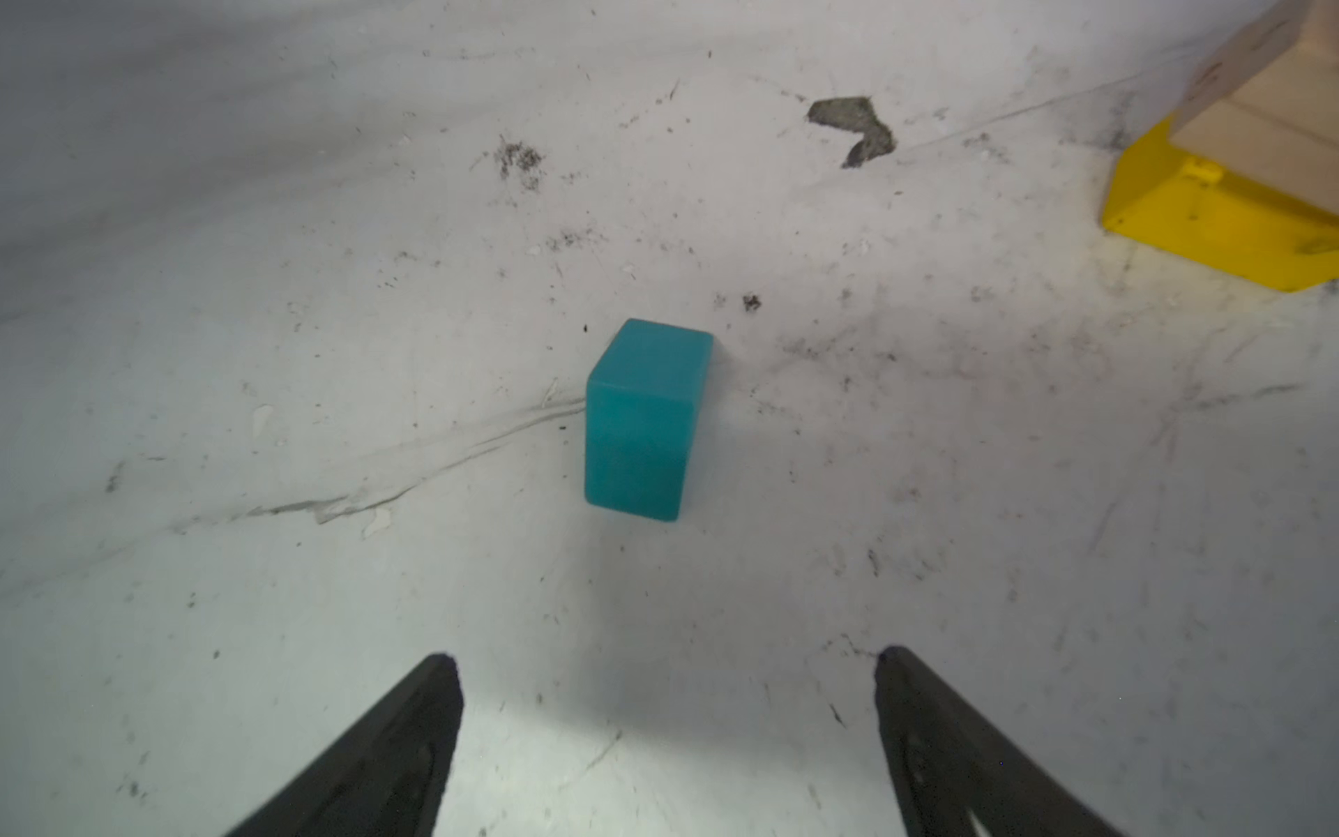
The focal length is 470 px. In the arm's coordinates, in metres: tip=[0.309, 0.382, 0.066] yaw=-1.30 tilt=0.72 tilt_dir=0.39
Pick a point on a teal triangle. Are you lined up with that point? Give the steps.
Teal triangle: pixel (642, 420)
Where the gripper would land if it went straight down: (672, 629)
Error right in the image ~ -0.005 m
Error up in the image ~ 0.053 m
Image right, in the arm's axes = (cos(yaw), sin(yaw)) = (cos(-1.30), sin(-1.30)) = (0.267, -0.964)
Image up, in the arm's axes = (-sin(yaw), cos(yaw)) = (0.964, 0.267)
Move = error right * image right + error up * image up = -0.005 * (0.267, -0.964) + 0.053 * (0.964, 0.267) = (0.050, 0.019) m
Goal = tip + move = (0.309, 0.382) + (0.050, 0.019) = (0.359, 0.401) m
Length of the move = sqrt(0.050**2 + 0.019**2) = 0.053 m
Lined up (within 0.02 m)? 0.053 >= 0.02, so no
